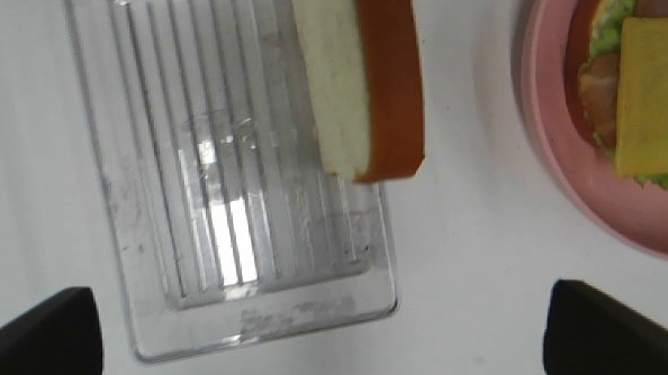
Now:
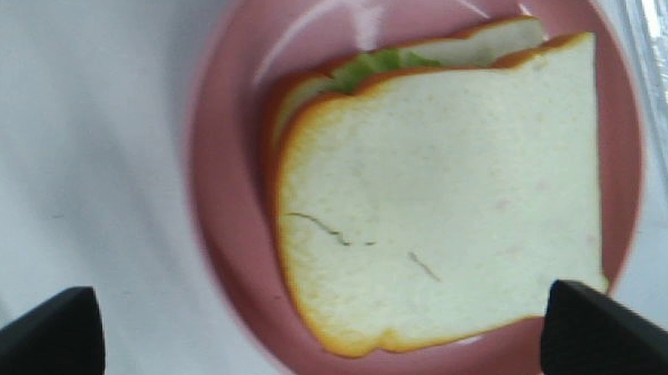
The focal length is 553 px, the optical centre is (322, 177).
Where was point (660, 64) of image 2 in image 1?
out of view
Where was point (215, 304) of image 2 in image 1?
[523, 135]
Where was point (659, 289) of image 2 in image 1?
out of view
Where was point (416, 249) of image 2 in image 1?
out of view
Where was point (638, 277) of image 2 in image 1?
out of view
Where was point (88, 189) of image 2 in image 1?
[466, 28]
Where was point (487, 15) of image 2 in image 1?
out of view
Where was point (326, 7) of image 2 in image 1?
out of view
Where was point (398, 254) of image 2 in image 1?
out of view
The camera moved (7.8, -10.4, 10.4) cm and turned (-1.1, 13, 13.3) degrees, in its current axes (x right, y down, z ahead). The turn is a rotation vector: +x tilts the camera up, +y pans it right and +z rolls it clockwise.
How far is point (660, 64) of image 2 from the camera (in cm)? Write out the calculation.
Same point in image 1: out of view, so can't triangulate
Estimated depth: about 28.2 cm
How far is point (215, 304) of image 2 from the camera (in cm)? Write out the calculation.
Same point in image 1: (523, 135)
Lens distortion: small
With the camera's turn undone = (523, 135) rotated by (1.1, -13, -13.3) degrees = (376, 98)
Parallax in y = 98 - 304 = -206 px
Pixels from centre = 98 - 177 = -79 px
Depth = (focal length * move down - pixels from centre * move ahead) / parallax = (553 * (-10.4) - (-79) * 10.4) / (-206) = (-5751.2 - (-821.6)) / (-206) = -4929.6 / (-206) = 23.9 cm
